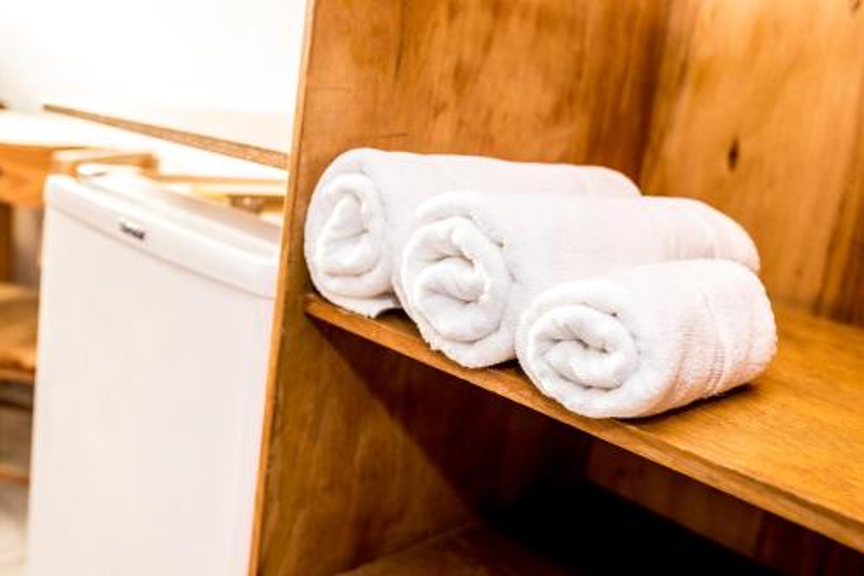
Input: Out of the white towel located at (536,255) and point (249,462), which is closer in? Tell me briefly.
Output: The white towel located at (536,255) sits closer.
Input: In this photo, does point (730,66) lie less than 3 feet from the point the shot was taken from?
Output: nope
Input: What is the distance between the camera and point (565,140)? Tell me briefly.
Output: Depth: 5.1 feet.
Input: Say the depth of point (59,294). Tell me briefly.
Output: I'd say 5.4 feet.
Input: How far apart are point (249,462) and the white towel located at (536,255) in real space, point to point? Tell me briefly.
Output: 1.4 feet
